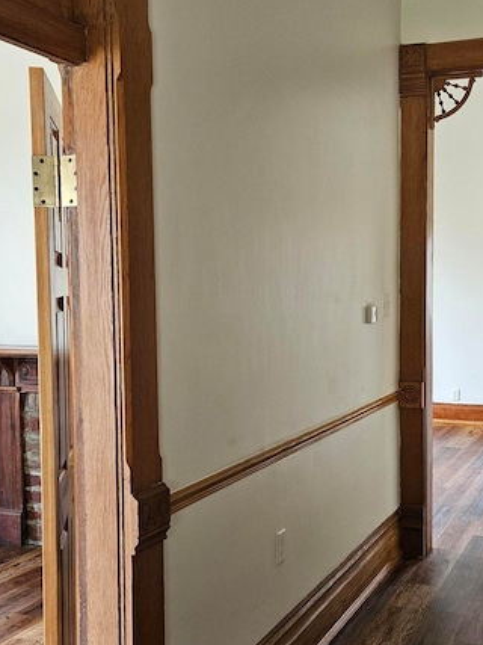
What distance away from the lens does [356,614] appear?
3461 mm

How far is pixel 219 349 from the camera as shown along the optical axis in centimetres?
236

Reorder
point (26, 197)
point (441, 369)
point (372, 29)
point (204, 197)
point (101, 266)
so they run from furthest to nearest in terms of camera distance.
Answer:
point (441, 369) → point (26, 197) → point (372, 29) → point (204, 197) → point (101, 266)

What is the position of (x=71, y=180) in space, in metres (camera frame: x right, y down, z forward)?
(-0.38, -0.32, 1.92)

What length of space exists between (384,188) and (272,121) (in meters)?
1.39

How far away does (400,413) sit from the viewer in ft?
14.0

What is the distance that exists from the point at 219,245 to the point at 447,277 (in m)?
6.45

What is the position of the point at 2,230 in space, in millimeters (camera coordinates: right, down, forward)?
(-1241, -477, 4485)

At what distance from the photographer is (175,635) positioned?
2.13m

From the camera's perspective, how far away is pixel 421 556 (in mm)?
4220

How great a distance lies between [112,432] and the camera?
1914mm

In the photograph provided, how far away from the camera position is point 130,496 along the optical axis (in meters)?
1.91

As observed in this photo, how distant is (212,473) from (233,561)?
326 millimetres

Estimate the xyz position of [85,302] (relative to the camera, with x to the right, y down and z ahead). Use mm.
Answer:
(-351, -43, 1924)

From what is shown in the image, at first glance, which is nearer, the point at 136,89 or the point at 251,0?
the point at 136,89

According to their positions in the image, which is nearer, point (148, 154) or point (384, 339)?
point (148, 154)

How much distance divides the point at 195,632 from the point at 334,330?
55.8 inches

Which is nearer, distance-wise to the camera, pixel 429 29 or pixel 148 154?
pixel 148 154

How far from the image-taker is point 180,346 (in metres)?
2.15

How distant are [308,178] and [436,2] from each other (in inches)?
65.6

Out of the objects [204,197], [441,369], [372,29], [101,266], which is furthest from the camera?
[441,369]

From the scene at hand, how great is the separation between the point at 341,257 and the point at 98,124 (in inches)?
65.4

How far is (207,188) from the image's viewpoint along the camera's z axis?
2.28m
